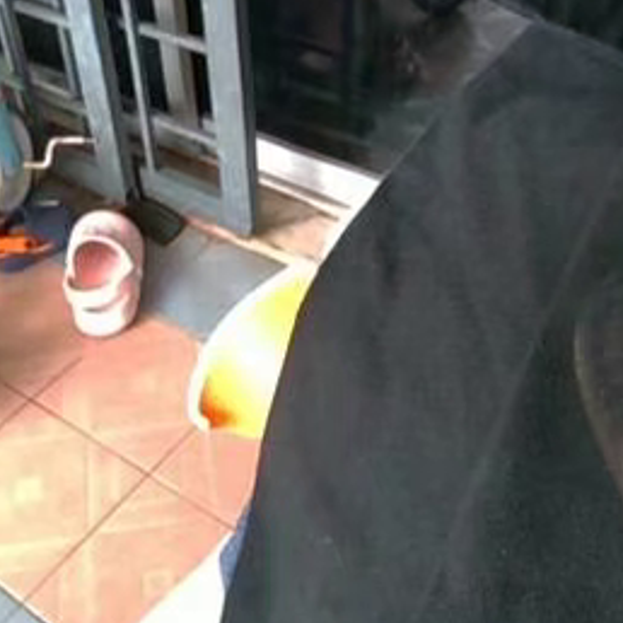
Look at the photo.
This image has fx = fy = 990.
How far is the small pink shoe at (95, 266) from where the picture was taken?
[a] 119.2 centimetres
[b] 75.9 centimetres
a
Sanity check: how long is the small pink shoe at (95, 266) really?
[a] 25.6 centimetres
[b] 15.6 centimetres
b
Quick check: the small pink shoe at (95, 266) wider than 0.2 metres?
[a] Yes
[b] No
b
